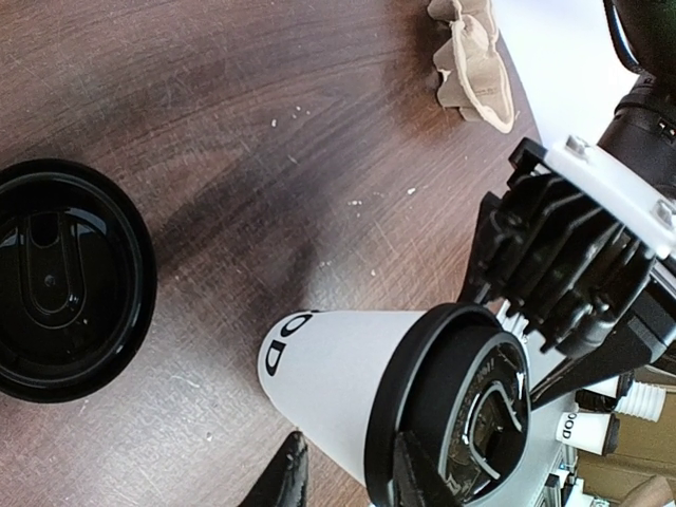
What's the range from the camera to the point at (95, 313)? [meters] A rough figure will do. approx. 0.12 m
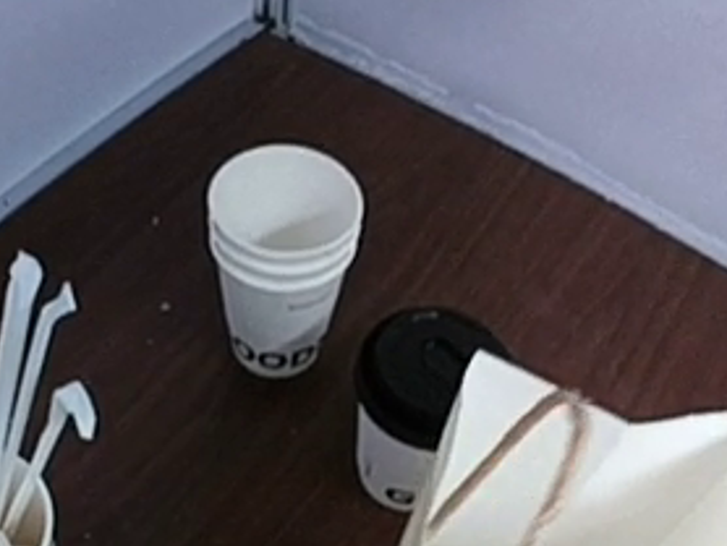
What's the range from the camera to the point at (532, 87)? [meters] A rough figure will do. approx. 0.80 m
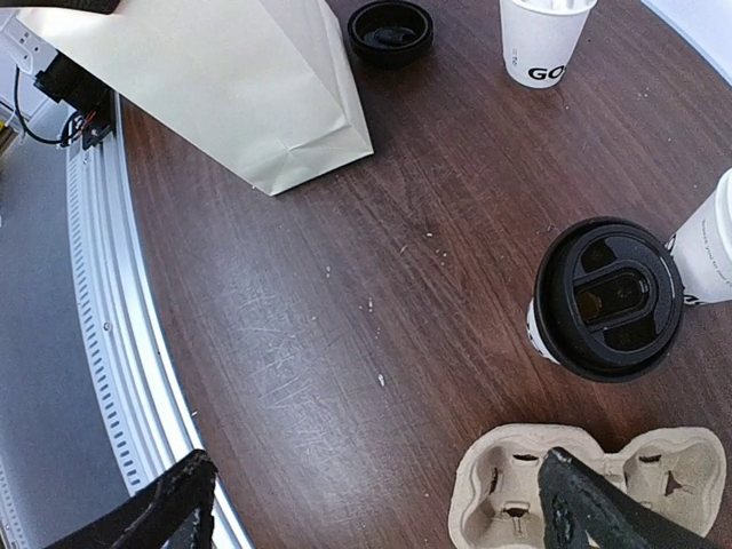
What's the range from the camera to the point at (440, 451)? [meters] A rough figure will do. approx. 0.28 m
